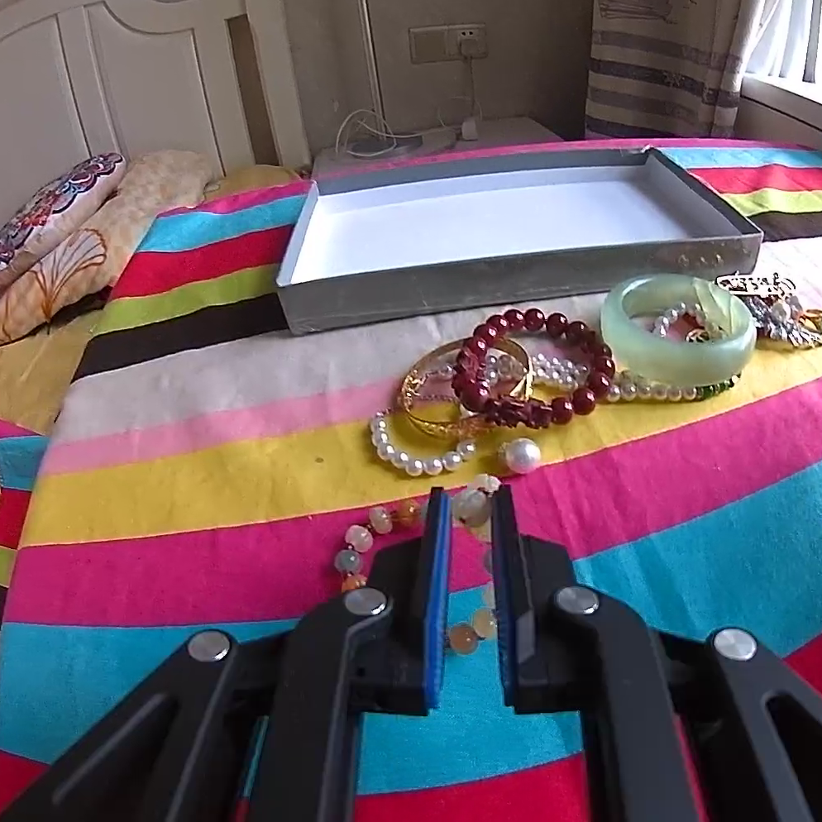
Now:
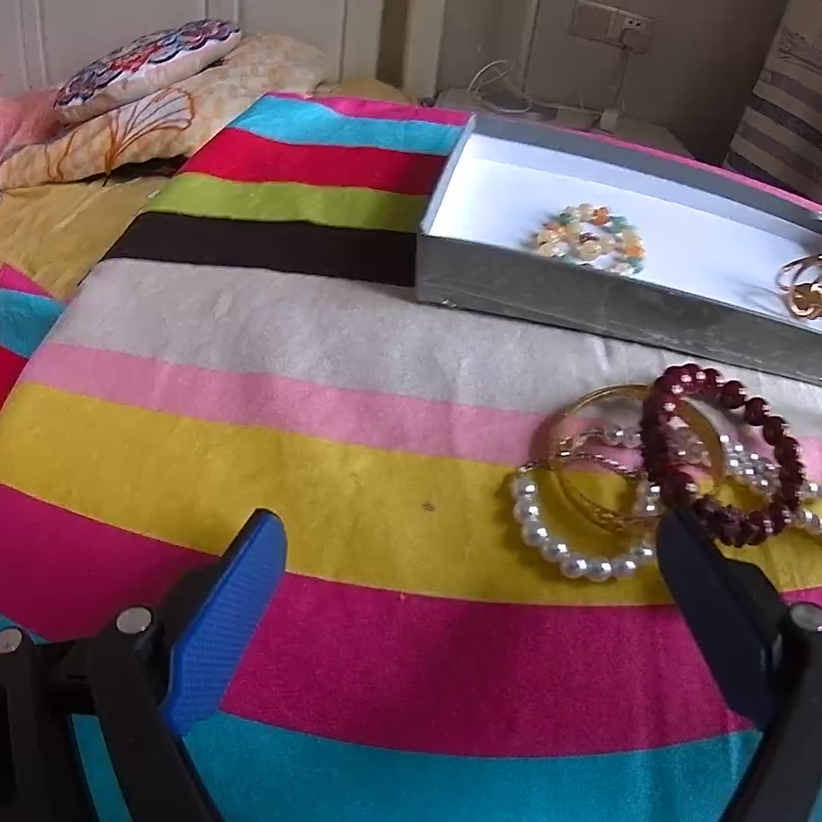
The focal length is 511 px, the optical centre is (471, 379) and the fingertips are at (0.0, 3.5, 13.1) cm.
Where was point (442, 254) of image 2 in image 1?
[298, 297]
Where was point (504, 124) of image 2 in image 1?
[346, 178]
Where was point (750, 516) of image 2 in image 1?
[554, 403]
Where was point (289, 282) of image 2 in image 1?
[206, 352]
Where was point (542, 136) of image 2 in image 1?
[376, 177]
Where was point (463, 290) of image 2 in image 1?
[320, 316]
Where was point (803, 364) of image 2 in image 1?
[615, 275]
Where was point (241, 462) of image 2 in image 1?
[197, 472]
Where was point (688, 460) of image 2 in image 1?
[501, 379]
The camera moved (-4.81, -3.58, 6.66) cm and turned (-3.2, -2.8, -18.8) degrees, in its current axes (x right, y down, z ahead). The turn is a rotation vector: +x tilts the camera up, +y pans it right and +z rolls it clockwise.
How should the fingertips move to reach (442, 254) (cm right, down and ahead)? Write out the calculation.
Same point in image 1: (298, 297)
Lens distortion: too large to triangulate
Depth by eye ≈ 18.9 cm
Right of the camera = (x − centre x) × depth ÷ focal length = (442 − 471) × 18.9 ÷ 511 = -1.1 cm
Down from the camera = (y − centre y) × depth ÷ focal length = (254 − 379) × 18.9 ÷ 511 = -4.6 cm
From the fingertips = (right, down, depth) − fingertips = (-1.1, -4.6, 18.9) − (0.0, 3.5, 13.1) = (-1.1, -8.1, 5.8) cm
Is that point where the fingertips would close? no
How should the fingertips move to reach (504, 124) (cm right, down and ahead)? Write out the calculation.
Same point in image 1: (346, 178)
Lens distortion: too large to triangulate
Depth by eye ≈ 30.5 cm
Right of the camera ≈ 2.2 cm
Down from the camera ≈ -16.7 cm
From the fingertips = (right, down, depth) − fingertips = (2.2, -16.7, 30.5) − (0.0, 3.5, 13.1) = (2.2, -20.2, 17.4) cm
Is that point where the fingertips would close? no
